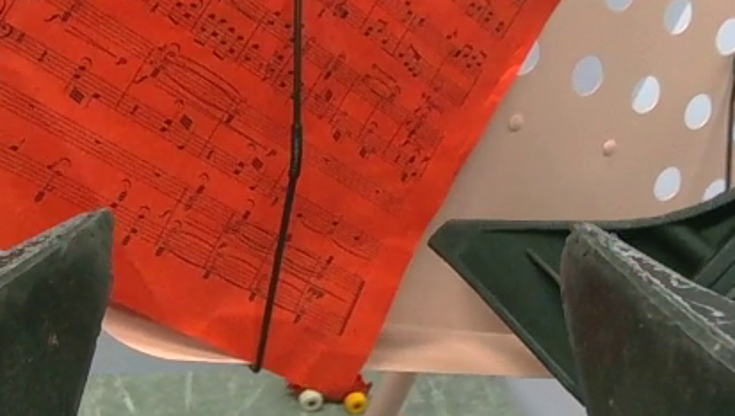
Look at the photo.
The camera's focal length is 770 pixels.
How far is the page at (274, 13) from the spot at (607, 196)?
(1) 21.6 centimetres (2) 39.9 centimetres (3) 11.7 centimetres
Answer: (1)
If I'm looking through this camera, how far away is the page at (274, 13)?
(1) 16.3 centimetres (2) 28.8 centimetres (3) 50.7 centimetres
Answer: (2)
Which is the far one, the spot at (8, 303) or the spot at (516, 73)?
(1) the spot at (516, 73) (2) the spot at (8, 303)
Answer: (1)
